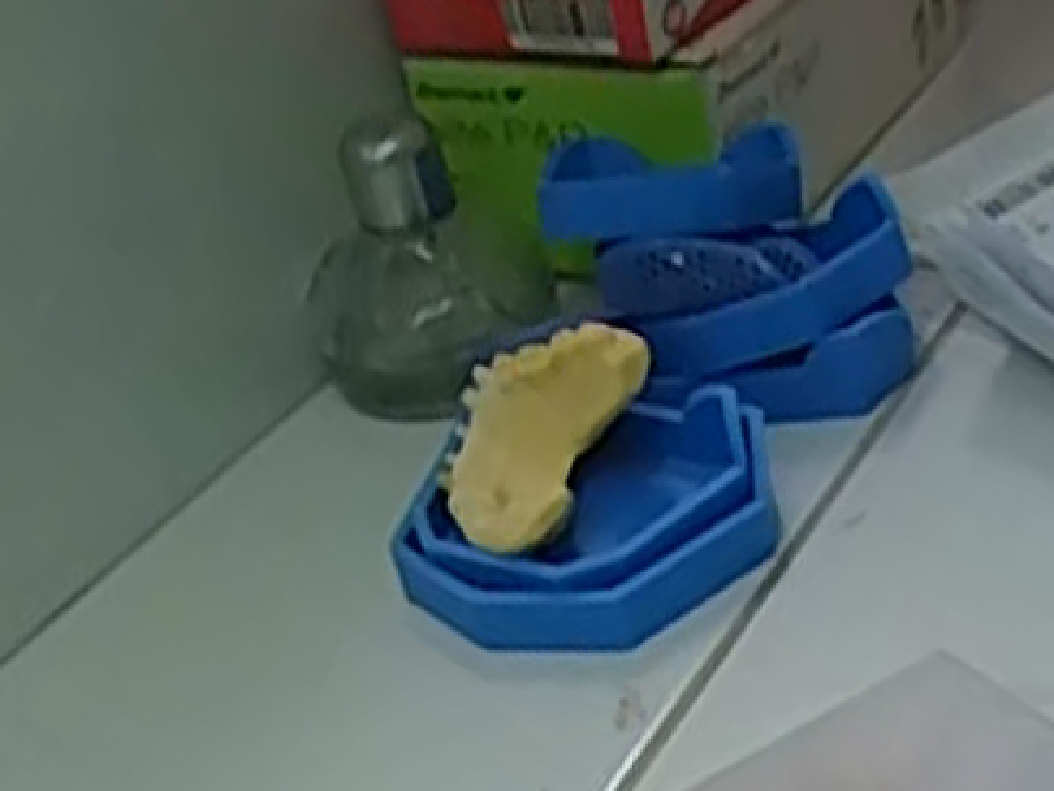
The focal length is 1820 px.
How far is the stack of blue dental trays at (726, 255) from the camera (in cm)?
53.7
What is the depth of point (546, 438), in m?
0.452
